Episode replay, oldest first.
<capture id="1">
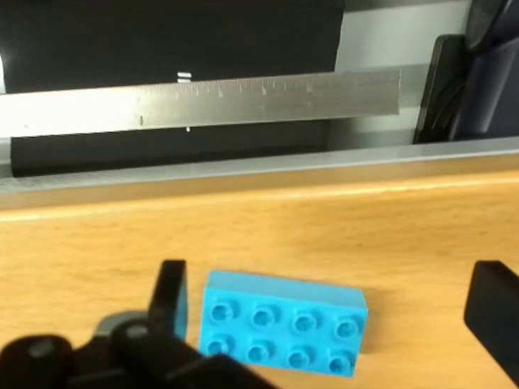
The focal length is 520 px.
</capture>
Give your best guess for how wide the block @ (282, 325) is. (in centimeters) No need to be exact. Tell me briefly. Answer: Looks like 4 cm.
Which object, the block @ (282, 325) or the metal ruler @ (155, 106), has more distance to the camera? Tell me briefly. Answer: The metal ruler, I'd say.
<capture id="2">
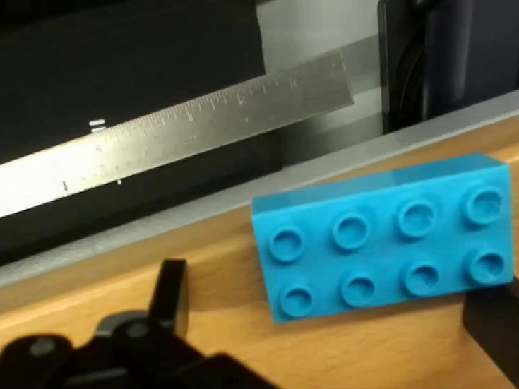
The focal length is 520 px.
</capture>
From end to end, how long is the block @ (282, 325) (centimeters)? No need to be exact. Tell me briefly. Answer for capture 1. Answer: around 7 cm
